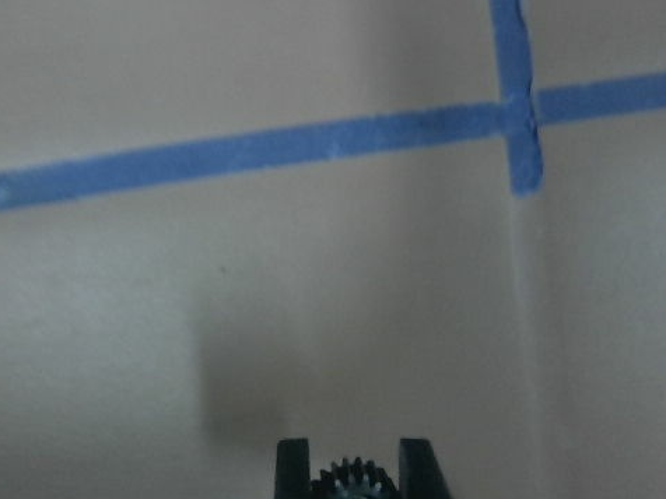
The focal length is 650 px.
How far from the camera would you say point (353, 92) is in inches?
6.82

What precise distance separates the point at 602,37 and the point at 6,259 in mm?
171

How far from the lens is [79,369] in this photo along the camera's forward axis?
0.169 m

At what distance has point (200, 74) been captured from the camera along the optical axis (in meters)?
0.167

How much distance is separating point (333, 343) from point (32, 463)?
0.284 feet

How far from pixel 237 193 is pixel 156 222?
2.3 centimetres

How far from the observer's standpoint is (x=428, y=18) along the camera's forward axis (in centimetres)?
17.4

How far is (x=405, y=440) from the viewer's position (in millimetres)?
155

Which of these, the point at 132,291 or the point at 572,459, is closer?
the point at 132,291

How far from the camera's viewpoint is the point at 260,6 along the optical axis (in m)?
0.168

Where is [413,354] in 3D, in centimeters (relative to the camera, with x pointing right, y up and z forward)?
(2.2, -2.9, 18.1)

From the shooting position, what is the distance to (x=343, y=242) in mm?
176

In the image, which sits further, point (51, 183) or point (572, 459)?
point (572, 459)

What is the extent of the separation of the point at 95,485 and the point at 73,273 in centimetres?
5.8

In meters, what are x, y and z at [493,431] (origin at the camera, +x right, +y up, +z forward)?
(0.045, -0.052, 0.186)

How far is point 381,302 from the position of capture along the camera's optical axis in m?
0.179

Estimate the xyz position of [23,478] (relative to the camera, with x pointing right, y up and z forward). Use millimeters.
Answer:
(-83, -61, 170)

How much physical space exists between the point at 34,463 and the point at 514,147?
0.509ft

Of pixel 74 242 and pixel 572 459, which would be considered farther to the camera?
pixel 572 459

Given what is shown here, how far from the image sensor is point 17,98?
0.162 m

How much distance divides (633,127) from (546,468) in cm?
10.0
